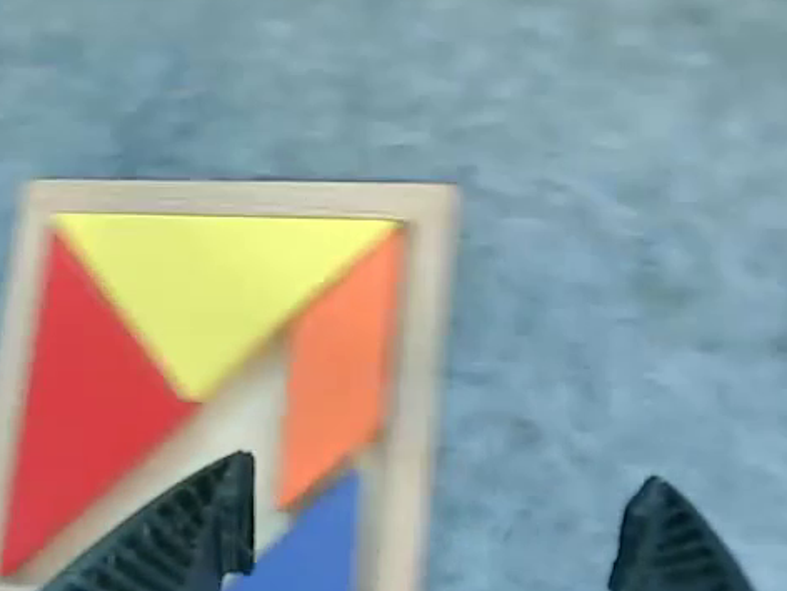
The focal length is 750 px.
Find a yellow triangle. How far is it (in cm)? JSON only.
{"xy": [212, 284], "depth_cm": 19.7}
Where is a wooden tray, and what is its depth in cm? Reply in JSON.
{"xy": [240, 196], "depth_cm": 20.1}
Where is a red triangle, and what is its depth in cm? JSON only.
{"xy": [80, 404], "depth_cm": 19.9}
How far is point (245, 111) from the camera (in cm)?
21.3
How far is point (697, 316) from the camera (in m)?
0.18
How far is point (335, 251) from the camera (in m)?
0.19
